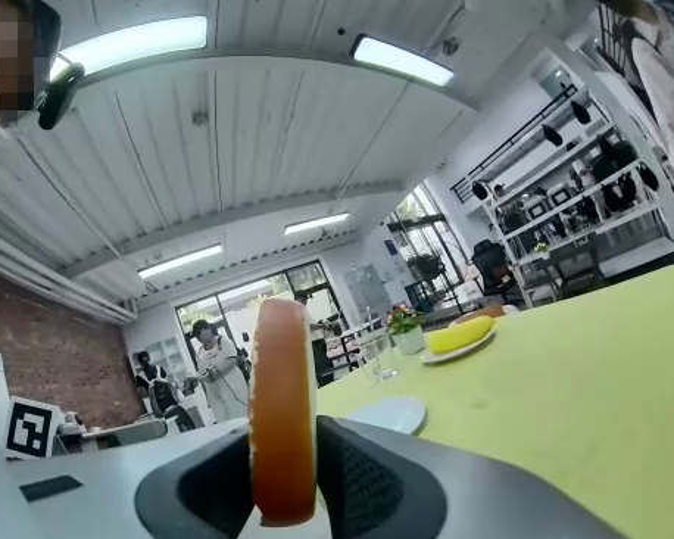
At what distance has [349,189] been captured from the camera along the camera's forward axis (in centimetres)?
370.5

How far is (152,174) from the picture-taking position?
1645mm

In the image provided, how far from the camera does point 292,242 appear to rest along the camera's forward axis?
4.64 m

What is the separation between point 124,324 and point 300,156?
14.064 feet

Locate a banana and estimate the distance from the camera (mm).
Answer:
[462, 339], 472 mm

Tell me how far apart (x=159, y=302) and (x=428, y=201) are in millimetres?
7057

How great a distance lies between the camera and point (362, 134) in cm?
271.8

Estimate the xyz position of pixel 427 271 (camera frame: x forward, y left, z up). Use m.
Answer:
(5.464, -2.222, -0.017)

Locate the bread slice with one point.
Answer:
(280, 370)

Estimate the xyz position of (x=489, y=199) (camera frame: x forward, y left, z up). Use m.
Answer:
(2.722, -1.988, 0.947)

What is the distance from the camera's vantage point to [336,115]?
2.26 m

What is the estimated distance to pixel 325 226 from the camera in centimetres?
452.9

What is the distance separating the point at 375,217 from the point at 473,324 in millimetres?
4667

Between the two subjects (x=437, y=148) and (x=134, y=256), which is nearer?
(x=134, y=256)

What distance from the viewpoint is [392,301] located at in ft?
16.59

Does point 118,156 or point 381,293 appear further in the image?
point 381,293

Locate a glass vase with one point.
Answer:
[377, 355]

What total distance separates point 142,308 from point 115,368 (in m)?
1.31

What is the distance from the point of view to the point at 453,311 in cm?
390.1

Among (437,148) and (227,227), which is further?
(437,148)
